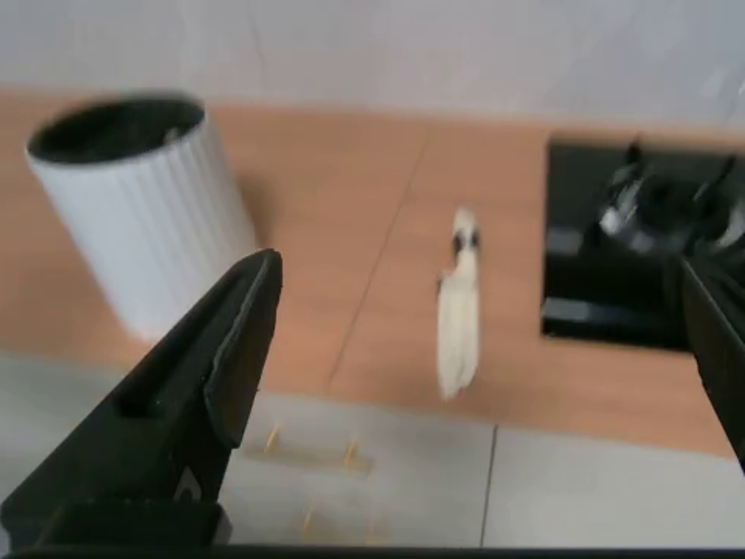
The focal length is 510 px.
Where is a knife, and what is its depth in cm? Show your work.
Pixel: (458, 306)
Edges: (436, 303), (480, 303)
Apparent span = 480 - 436 = 44 px
Actual span ~ 4.5 cm
Distance = focal length * actual span / apparent span = 510 * 4.5 / 44 = 52.2 cm
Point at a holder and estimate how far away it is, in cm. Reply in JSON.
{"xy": [145, 205], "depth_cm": 41.7}
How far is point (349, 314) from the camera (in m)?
0.54
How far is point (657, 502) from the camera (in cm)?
40.2
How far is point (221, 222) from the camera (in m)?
0.48
